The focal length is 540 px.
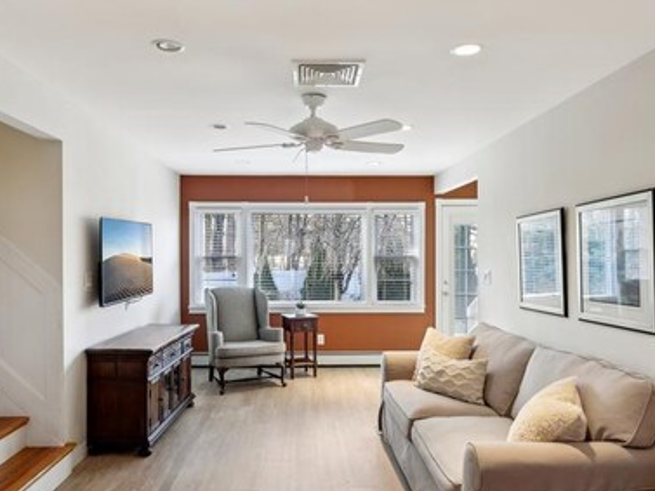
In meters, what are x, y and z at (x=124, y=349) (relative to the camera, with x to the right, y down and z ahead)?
(-1.50, 0.77, 3.87)

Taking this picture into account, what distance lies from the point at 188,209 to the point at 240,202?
68 cm

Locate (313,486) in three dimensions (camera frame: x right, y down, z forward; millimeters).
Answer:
(-92, 1544, 3380)

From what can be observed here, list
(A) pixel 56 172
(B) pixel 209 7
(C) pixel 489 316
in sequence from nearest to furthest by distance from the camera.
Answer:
(B) pixel 209 7
(A) pixel 56 172
(C) pixel 489 316

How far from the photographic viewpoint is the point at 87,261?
3.89m

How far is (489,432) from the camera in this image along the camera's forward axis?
2.99m

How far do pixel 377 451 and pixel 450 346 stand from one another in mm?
974

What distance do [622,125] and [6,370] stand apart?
4.04 metres

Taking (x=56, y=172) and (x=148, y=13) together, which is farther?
(x=56, y=172)

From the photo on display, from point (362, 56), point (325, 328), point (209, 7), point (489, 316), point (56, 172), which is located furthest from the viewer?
point (325, 328)

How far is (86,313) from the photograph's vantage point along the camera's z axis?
3.83m

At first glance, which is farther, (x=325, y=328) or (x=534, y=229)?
(x=325, y=328)

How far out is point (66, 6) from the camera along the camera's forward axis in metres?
2.24

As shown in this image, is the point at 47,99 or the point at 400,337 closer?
the point at 47,99

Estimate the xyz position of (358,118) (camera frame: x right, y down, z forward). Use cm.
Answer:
(23, -95, 408)

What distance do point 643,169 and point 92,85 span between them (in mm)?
3163

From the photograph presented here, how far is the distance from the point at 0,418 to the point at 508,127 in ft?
14.0

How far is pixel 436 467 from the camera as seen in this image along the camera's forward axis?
267 centimetres

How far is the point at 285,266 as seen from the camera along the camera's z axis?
23.2 feet

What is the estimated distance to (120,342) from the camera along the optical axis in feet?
13.7

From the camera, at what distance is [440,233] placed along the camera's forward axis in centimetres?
709

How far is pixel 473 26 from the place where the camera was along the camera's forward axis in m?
2.49

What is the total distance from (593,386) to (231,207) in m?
5.18
